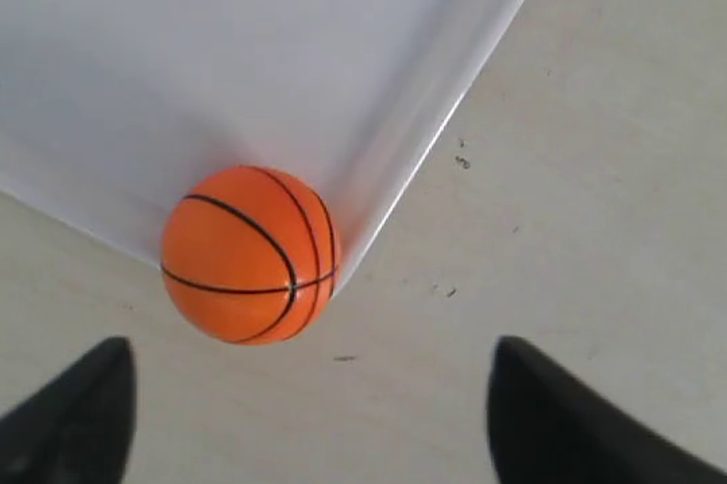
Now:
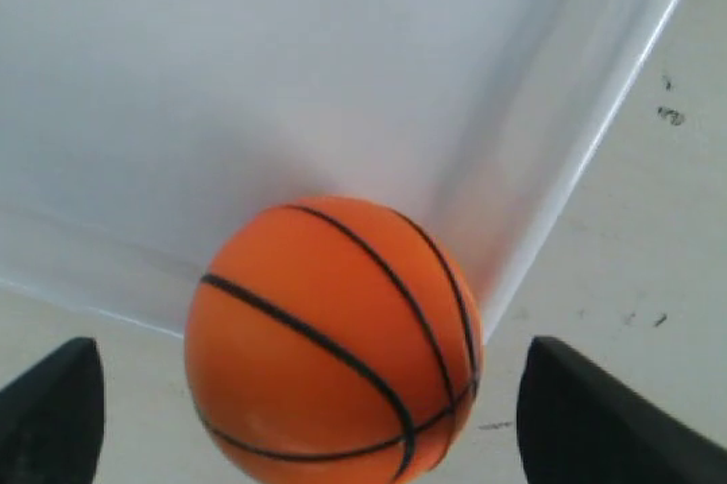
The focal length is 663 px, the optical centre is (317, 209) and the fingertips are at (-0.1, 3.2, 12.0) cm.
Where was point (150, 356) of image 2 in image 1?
[110, 275]
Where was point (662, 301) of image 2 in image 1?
[454, 280]
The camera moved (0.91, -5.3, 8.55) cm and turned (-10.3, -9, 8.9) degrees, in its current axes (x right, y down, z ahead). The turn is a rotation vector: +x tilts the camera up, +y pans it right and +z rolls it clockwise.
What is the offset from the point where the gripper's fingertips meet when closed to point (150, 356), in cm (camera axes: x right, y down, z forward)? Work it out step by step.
Match in image 1: (110, 275)
Lens distortion: small
With the camera's turn undone = (110, 275) rotated by (10.3, 9, -8.9) degrees = (223, 178)
Disparity in y = 178 - 356 = -178 px
Pixels from centre = 178 - 209 = -31 px
Depth = (focal length * move down - pixels from centre * move ahead) / disparity = (663 * (-5.3) - (-31) * 8.55) / (-178) = (-3513.9 - (-265.05)) / (-178) = -3248.85 / (-178) = 18.3 cm
Right of the camera = (x - centre x) * depth / focal length = (150 - 317) * 18.3 / 663 = -4.6 cm
Down from the camera = (y - centre y) * depth / focal length = (356 - 209) * 18.3 / 663 = 4.1 cm
Offset = (right, down, depth) - fingertips = (-4.6, 4.1, 18.3) - (-0.1, 3.2, 12.0) = (-4.5, 0.9, 6.3) cm
Would closing now pinch that exact spot? no
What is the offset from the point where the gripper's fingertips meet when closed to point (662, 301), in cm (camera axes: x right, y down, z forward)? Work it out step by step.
Match in image 1: (454, 280)
Lens distortion: small
With the camera's turn undone = (454, 280) rotated by (10.3, 9, -8.9) degrees = (567, 130)
Disparity in y = 130 - 301 = -171 px
Pixels from centre = 130 - 209 = -79 px
Depth = (focal length * move down - pixels from centre * move ahead) / disparity = (663 * (-5.3) - (-79) * 8.55) / (-171) = (-3513.9 - (-675.45)) / (-171) = -2838.45 / (-171) = 16.6 cm
Right of the camera = (x - centre x) * depth / focal length = (662 - 317) * 16.6 / 663 = 8.6 cm
Down from the camera = (y - centre y) * depth / focal length = (301 - 209) * 16.6 / 663 = 2.3 cm
Offset = (right, down, depth) - fingertips = (8.6, 2.3, 16.6) - (-0.1, 3.2, 12.0) = (8.7, -0.9, 4.6) cm
Would closing now pinch that exact spot? no
